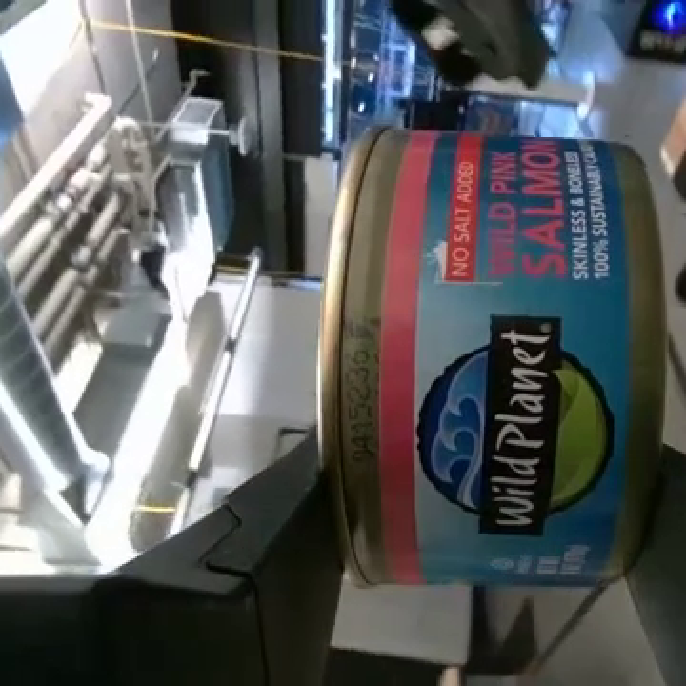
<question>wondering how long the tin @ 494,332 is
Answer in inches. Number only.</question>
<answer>3</answer>
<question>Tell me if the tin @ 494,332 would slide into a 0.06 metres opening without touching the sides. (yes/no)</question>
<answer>Yes.</answer>
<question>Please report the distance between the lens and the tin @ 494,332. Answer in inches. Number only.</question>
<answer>3</answer>
